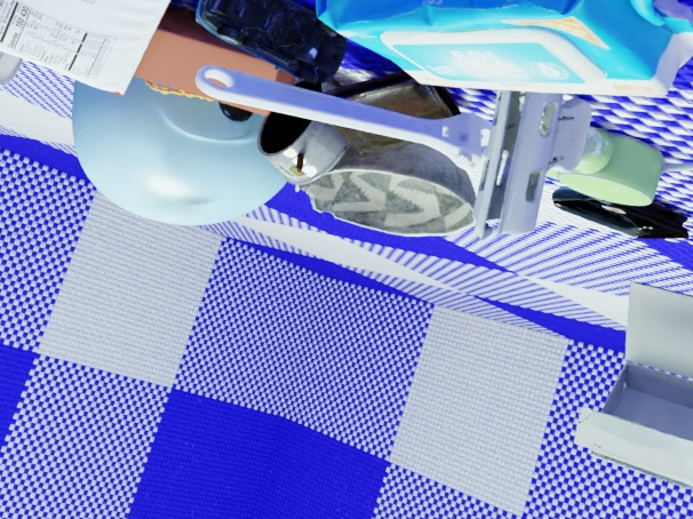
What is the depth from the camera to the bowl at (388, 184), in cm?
103.7
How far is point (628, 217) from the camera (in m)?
1.05
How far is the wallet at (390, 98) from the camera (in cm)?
89.2
